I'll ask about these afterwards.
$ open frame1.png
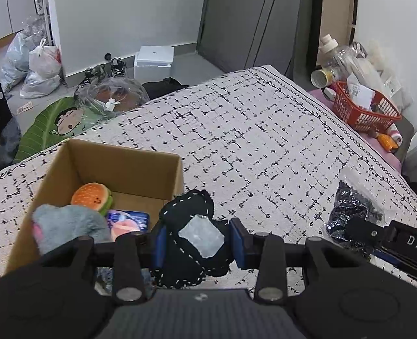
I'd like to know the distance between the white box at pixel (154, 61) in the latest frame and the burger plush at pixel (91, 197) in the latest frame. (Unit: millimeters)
1047 mm

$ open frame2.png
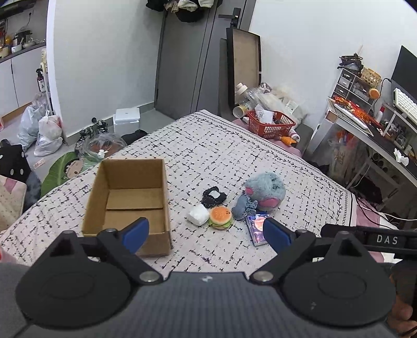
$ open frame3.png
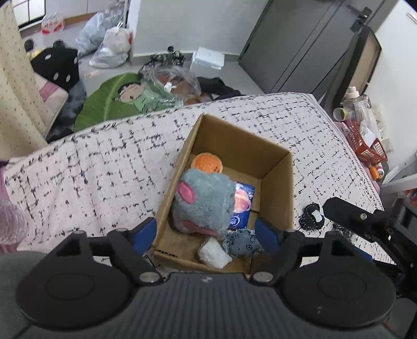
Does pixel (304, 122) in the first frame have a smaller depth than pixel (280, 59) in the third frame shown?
Yes

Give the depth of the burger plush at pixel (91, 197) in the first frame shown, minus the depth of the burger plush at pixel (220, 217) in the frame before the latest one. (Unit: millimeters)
-129 mm

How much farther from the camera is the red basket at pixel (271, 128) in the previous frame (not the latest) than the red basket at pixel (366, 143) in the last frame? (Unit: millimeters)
210 mm

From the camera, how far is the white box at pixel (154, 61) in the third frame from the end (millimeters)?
1134 mm

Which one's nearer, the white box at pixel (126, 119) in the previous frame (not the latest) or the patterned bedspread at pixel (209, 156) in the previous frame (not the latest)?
The patterned bedspread

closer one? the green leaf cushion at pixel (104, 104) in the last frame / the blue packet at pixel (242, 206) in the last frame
The blue packet

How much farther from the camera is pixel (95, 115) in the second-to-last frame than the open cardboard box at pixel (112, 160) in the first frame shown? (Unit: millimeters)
996 mm

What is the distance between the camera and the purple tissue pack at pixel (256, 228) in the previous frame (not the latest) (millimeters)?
401 mm

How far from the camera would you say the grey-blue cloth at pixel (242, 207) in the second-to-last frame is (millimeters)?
432 mm

